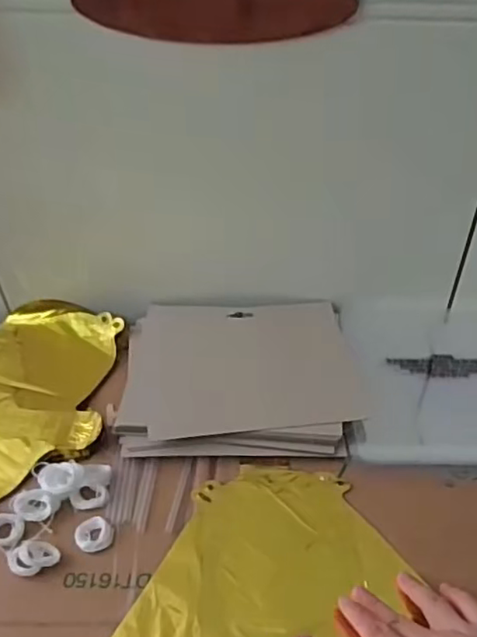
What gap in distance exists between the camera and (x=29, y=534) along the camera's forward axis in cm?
46.8

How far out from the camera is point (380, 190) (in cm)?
70.9

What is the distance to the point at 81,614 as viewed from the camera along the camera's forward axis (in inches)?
16.27

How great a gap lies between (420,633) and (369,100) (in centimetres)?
52.6

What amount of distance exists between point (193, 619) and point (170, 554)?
0.186 ft

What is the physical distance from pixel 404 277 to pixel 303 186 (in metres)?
0.149

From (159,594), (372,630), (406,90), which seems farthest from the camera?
(406,90)

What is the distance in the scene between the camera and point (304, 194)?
0.730m

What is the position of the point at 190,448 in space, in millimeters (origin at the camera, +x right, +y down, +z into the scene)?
(-41, 115, 529)

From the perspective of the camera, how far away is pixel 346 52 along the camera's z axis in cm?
67.7

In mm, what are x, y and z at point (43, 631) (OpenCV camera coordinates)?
(-138, 218, 403)

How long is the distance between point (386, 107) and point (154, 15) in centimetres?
26.8

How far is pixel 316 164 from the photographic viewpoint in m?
0.721

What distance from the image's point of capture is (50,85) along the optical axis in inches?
24.97

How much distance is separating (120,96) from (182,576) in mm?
461

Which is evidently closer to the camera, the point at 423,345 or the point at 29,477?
the point at 29,477

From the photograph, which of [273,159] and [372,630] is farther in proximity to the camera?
[273,159]

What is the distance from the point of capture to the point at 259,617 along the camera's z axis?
408mm

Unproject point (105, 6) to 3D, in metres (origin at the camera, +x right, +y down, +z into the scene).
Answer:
(-0.091, -0.209, 0.511)

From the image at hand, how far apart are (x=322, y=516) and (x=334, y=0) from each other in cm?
37.7

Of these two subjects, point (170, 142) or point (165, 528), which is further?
point (170, 142)

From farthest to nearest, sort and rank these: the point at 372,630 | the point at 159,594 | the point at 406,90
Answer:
the point at 406,90, the point at 159,594, the point at 372,630

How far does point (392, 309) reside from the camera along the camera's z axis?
0.721 m
